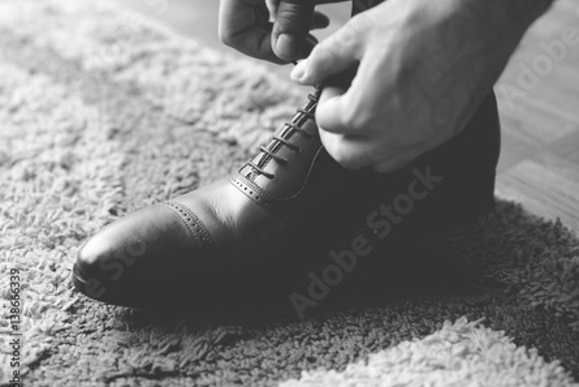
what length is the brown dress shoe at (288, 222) 0.278 m
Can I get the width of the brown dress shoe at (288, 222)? 0.107 m
